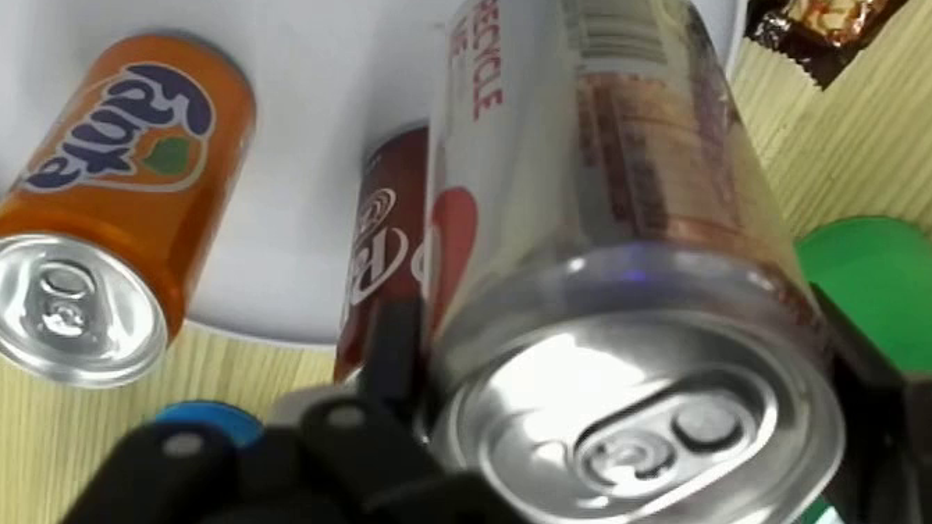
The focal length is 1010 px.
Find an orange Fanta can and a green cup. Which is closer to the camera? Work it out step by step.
Orange Fanta can: pixel (110, 205), depth ≈ 25.9 cm
Green cup: pixel (903, 289), depth ≈ 31.8 cm
Compare the depths: 25.9 < 31.8
Closer to the camera: orange Fanta can
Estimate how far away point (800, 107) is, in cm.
33.1
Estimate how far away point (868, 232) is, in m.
0.346
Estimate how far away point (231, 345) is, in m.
0.415
